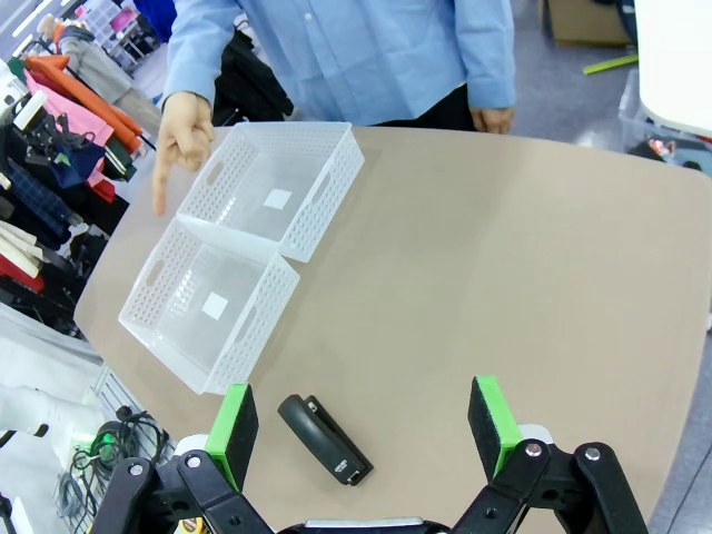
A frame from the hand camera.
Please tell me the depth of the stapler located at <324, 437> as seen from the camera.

Depth: 401 millimeters.

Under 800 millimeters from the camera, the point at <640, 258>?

yes

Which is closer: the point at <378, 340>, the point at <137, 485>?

Pretty sure it's the point at <137, 485>.

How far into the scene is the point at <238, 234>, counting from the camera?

Around 555 millimeters.

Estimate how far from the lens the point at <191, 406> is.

Estimated at 558 millimeters.

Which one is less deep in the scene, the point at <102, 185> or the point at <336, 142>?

The point at <336, 142> is closer.

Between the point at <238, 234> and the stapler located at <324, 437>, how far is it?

About 306 millimeters.

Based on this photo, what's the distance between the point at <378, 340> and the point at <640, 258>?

Estimated: 318 millimeters.

